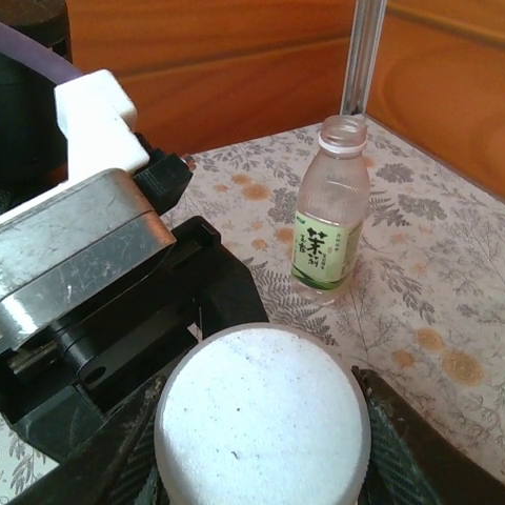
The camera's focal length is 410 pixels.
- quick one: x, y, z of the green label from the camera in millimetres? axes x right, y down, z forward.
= [70, -4, 392]
